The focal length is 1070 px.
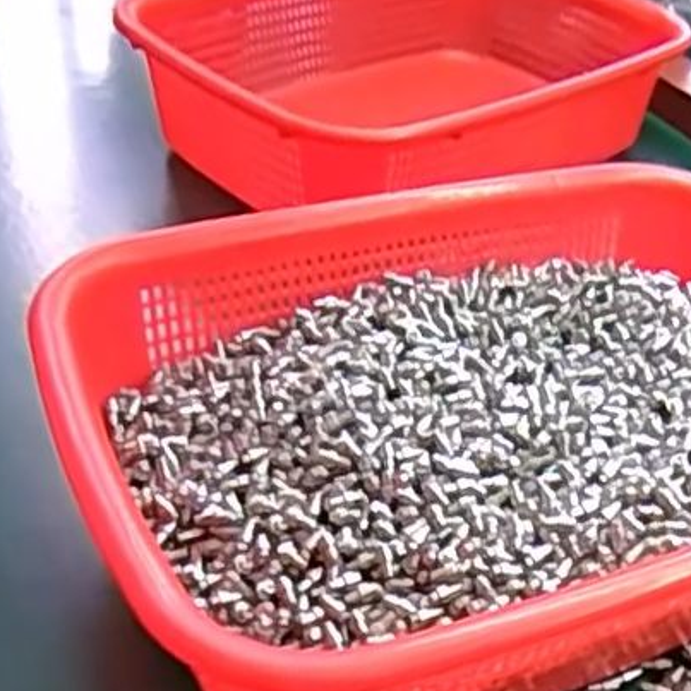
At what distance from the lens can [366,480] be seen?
0.331 m

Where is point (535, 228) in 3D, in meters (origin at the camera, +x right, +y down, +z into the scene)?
(0.081, -0.049, 0.447)

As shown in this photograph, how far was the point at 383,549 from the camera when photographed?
0.314 meters

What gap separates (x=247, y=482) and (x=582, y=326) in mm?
158

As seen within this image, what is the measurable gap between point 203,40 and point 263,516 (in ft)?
1.262

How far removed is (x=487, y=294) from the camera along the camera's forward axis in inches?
16.56

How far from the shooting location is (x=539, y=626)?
0.250m

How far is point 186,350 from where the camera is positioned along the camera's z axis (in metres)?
0.404

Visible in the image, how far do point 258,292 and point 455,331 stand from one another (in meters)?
0.075

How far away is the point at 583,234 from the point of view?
452mm

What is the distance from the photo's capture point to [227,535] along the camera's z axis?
1.075 ft

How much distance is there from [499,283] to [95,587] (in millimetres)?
191

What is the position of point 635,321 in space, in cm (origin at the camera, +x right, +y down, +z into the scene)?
(11.6, -1.0, 41.7)

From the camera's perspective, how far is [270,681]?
0.238 meters

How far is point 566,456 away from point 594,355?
7.1 cm

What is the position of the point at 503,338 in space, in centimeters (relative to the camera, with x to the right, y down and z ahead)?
(6.1, -0.3, 40.7)

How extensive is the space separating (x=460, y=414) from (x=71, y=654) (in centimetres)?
14.2

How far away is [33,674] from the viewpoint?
324mm
